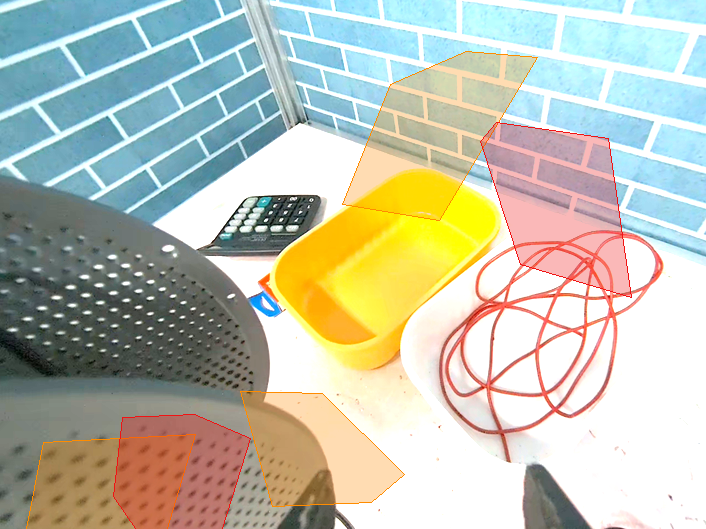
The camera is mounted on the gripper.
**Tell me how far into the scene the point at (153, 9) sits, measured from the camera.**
roughly 23.1 inches

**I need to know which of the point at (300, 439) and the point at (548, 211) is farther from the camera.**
the point at (548, 211)

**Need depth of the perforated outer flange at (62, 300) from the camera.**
roughly 4.8 inches

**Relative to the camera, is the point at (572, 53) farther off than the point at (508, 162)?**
no

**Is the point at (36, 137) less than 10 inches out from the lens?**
no

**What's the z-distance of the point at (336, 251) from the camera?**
roughly 18.5 inches

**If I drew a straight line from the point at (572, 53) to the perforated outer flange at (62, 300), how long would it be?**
roughly 18.4 inches

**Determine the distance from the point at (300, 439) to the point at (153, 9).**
roughly 25.8 inches

